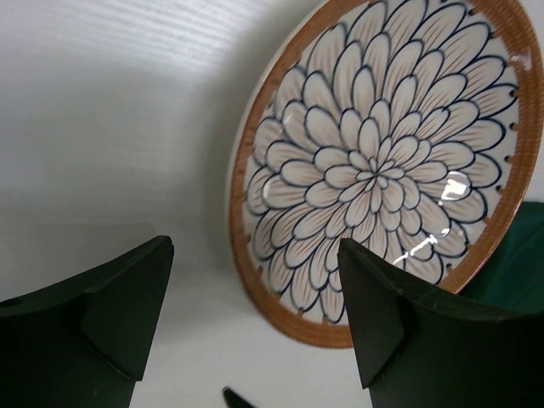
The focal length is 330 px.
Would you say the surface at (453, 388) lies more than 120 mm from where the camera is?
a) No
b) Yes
a
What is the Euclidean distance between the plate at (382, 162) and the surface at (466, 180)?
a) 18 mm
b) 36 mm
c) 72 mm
c
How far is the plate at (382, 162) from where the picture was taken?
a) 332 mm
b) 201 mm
b
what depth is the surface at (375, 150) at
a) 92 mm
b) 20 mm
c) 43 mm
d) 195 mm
d
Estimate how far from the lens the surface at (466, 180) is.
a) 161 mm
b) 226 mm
b
